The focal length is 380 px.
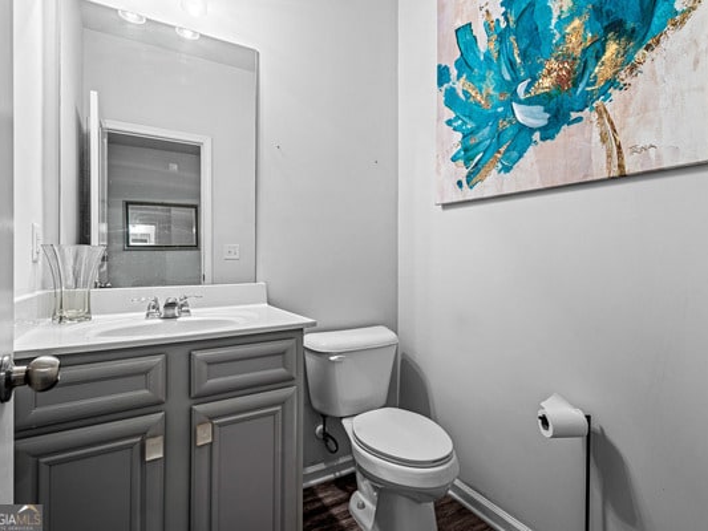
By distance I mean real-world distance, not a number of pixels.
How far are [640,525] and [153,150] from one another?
214cm

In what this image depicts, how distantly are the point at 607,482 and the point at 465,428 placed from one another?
2.01 ft

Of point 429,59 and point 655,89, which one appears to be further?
point 429,59

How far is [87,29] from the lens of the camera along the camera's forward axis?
4.79ft

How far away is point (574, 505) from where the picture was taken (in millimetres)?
1292

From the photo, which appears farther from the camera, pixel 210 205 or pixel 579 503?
pixel 210 205

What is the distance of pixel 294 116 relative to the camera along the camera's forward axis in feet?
5.98

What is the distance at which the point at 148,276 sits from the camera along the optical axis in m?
1.55

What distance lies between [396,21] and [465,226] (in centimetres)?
126

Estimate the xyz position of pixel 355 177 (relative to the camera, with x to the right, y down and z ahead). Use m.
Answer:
(0.01, -0.46, 1.99)

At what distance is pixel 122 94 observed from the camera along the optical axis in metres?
1.51

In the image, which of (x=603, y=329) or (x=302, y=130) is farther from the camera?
(x=302, y=130)

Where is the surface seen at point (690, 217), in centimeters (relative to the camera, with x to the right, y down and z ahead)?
(92, -13, 102)

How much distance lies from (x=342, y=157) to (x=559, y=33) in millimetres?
1042

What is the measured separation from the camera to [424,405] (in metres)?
1.97

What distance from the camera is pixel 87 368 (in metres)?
1.03

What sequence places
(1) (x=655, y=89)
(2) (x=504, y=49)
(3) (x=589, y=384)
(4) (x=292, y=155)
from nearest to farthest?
(1) (x=655, y=89) < (3) (x=589, y=384) < (2) (x=504, y=49) < (4) (x=292, y=155)

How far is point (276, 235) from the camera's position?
1787mm

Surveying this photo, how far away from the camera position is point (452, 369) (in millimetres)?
1799

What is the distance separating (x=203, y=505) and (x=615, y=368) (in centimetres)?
136

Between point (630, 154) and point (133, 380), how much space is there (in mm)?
1597

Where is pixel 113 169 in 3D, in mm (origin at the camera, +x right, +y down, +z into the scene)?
(-941, -378, 1507)

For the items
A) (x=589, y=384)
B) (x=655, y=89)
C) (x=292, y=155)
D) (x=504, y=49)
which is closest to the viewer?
(x=655, y=89)
